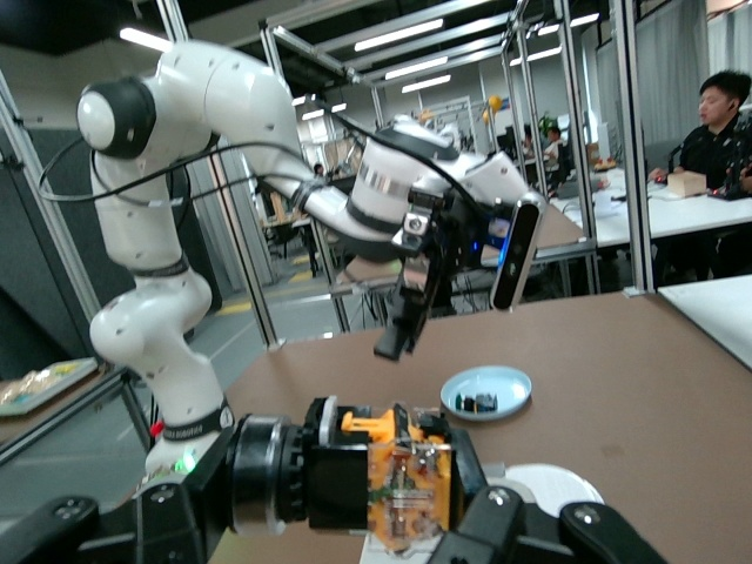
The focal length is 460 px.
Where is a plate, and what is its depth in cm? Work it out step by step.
Pixel: (505, 382)
Edges: (441, 393), (530, 393)
Apparent span = 530 - 441 = 89 px
Physical span: about 18.0 cm
Depth = focal length * physical span / apparent span = 460 * 18.0 / 89 = 93.0 cm
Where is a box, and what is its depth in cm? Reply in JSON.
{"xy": [685, 185], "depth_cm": 231.5}
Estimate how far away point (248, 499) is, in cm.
13.0
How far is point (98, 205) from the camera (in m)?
0.684
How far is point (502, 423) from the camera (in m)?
0.845
